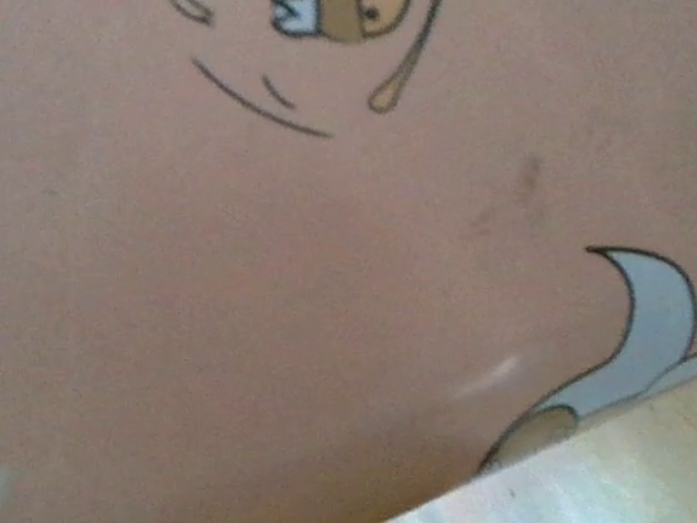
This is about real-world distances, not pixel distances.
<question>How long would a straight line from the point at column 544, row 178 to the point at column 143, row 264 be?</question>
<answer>0.030 m.</answer>
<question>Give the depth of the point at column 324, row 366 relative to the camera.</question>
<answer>0.051 m.</answer>
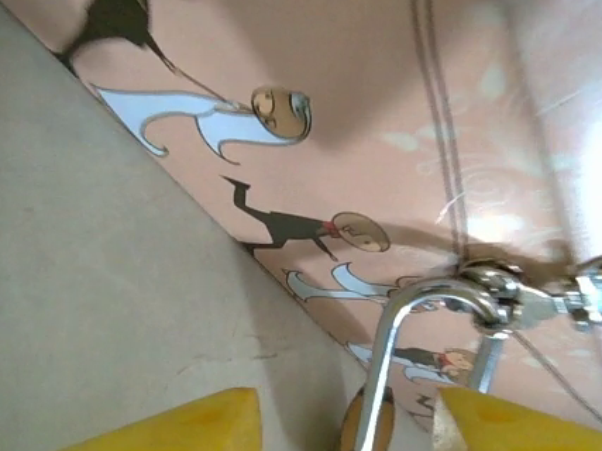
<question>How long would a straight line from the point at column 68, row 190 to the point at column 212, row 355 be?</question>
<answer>0.046 m.</answer>
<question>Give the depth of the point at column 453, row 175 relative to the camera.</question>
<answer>0.084 m.</answer>
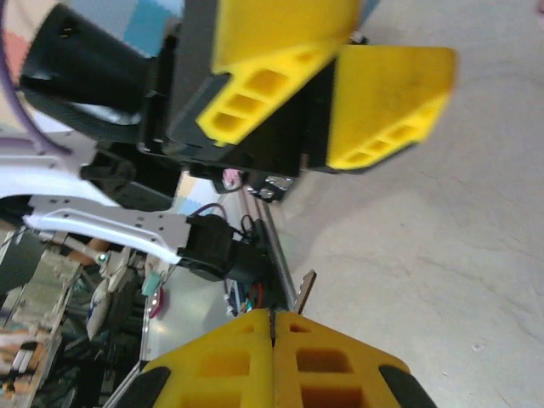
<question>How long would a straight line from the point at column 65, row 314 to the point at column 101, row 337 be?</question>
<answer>0.404 m.</answer>
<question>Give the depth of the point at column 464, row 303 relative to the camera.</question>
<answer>0.280 m.</answer>
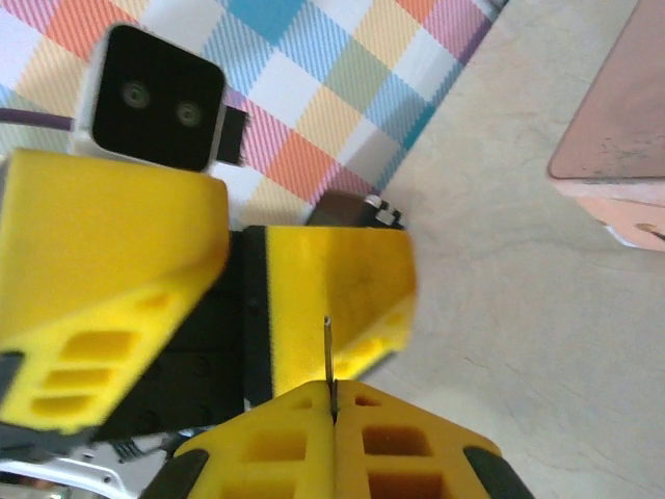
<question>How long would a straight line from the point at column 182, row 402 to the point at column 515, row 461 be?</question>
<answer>0.244 m.</answer>
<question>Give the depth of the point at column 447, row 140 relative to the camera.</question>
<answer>0.563 m.</answer>
